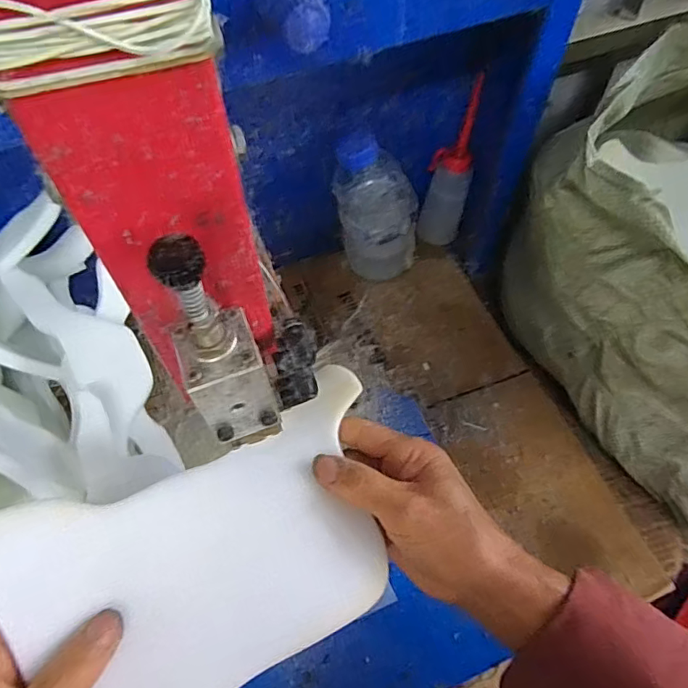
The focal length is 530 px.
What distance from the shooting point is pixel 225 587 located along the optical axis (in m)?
0.277

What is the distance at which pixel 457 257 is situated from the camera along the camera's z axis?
0.678 metres

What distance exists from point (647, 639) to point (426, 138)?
520 millimetres

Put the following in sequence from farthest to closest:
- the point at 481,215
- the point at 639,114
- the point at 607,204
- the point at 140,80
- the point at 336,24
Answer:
the point at 639,114 → the point at 481,215 → the point at 607,204 → the point at 336,24 → the point at 140,80

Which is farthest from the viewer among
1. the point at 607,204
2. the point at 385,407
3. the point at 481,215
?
the point at 481,215

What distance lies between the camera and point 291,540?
298 millimetres

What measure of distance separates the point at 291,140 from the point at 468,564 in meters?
0.432

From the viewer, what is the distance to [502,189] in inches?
22.03

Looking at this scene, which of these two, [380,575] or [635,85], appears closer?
[380,575]

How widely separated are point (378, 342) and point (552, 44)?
311mm

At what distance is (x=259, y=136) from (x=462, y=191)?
248 millimetres

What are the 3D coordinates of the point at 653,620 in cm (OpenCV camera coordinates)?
(17.0, 15.3, 28.8)

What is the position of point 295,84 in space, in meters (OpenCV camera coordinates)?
(-0.045, -0.234, 0.498)

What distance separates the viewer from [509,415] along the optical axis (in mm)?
558

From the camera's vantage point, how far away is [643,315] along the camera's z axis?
0.447 m

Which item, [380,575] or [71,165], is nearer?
[71,165]

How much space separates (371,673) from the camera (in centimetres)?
42.5

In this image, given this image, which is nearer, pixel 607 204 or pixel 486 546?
pixel 486 546

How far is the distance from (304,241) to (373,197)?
0.126 meters

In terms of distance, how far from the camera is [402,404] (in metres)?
0.550

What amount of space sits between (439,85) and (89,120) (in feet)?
1.632

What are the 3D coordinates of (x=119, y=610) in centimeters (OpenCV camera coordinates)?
(-11.6, 13.8, 25.8)

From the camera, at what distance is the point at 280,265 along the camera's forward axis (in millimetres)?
649
